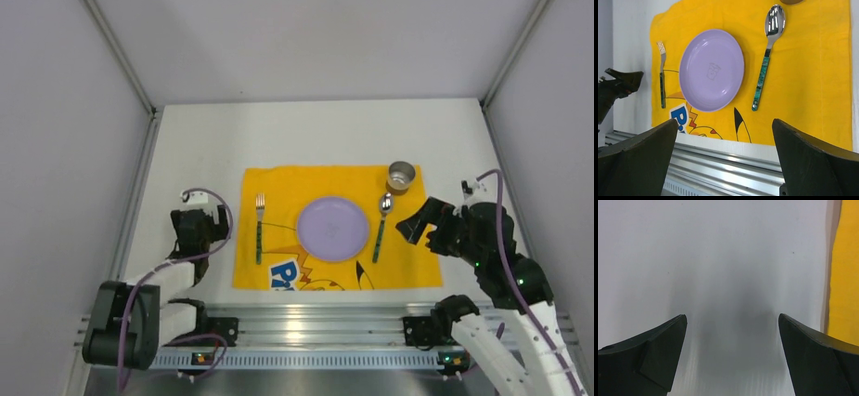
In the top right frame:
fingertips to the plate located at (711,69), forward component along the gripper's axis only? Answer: 23.9 cm along the approach axis.
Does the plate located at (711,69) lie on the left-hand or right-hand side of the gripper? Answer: Going by the photo, left.
